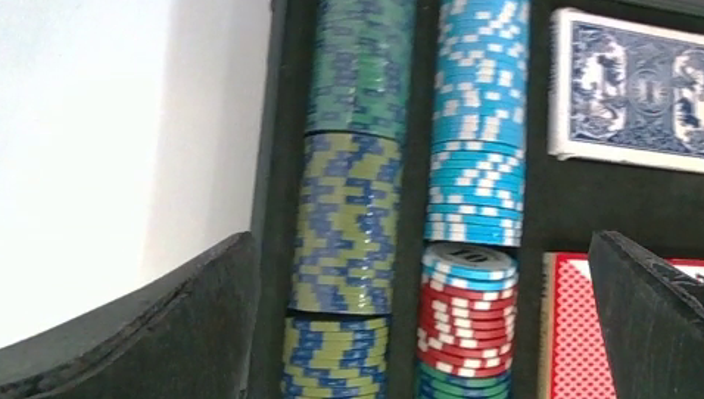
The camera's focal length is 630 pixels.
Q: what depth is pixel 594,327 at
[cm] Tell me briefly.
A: The range from the camera to pixel 594,327 is 25.4 centimeters.
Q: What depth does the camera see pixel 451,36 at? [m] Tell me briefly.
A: Pixel 451,36 lies at roughly 0.256 meters from the camera.
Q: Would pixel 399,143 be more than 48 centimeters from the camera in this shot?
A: No.
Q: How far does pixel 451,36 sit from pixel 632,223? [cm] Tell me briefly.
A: The distance separating pixel 632,223 and pixel 451,36 is roughly 11.5 centimeters.
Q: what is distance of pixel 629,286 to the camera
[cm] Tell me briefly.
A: Along the camera's viewing axis, pixel 629,286 is 11.5 centimeters out.
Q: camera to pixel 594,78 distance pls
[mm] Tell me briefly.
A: Seen from the camera, pixel 594,78 lies at a depth of 265 millimeters.
